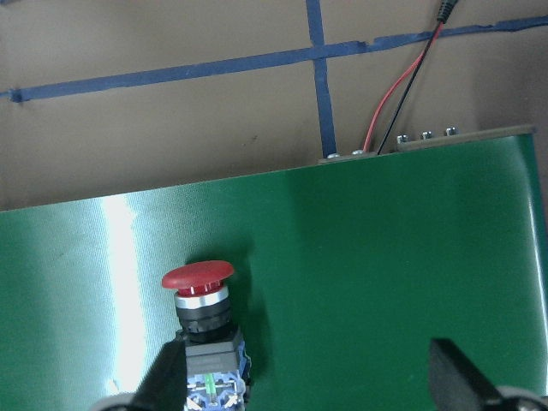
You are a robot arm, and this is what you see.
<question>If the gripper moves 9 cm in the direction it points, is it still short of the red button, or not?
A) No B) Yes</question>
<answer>A)</answer>
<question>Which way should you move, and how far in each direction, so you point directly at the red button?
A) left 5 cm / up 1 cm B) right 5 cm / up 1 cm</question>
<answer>A)</answer>
